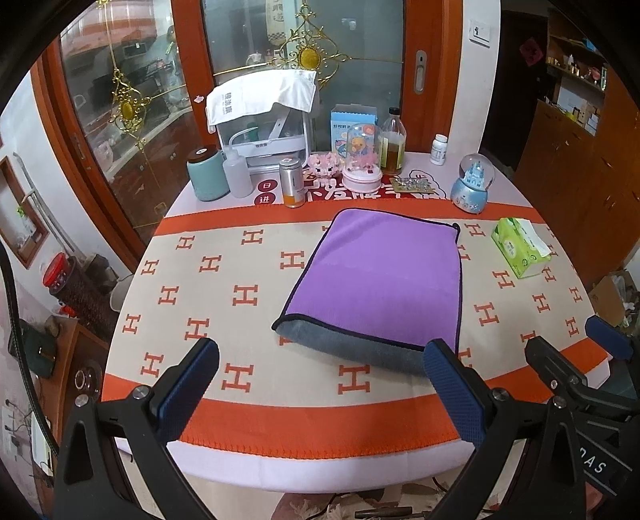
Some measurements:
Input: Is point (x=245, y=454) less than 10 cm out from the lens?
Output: no
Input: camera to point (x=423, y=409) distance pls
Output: 29.3 cm
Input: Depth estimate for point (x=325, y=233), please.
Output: 51.0 cm
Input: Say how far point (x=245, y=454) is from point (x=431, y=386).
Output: 28.7 cm
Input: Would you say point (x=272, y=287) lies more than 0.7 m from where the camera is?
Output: no
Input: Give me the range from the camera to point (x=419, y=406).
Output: 29.7 cm
